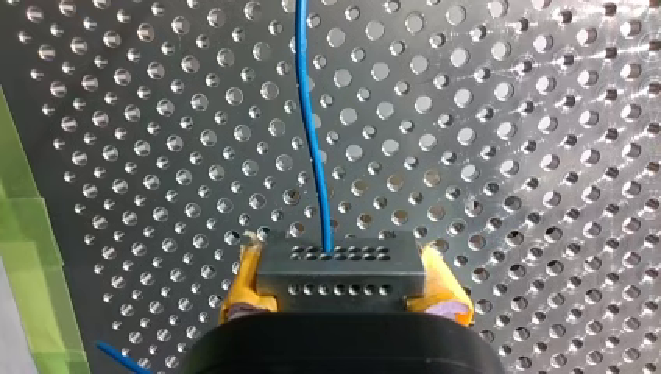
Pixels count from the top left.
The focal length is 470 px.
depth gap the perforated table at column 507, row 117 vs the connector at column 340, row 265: 13.0 centimeters
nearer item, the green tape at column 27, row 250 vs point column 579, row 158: Point column 579, row 158
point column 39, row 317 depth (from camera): 31.2 centimeters
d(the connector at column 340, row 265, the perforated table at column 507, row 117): 16.8 centimeters
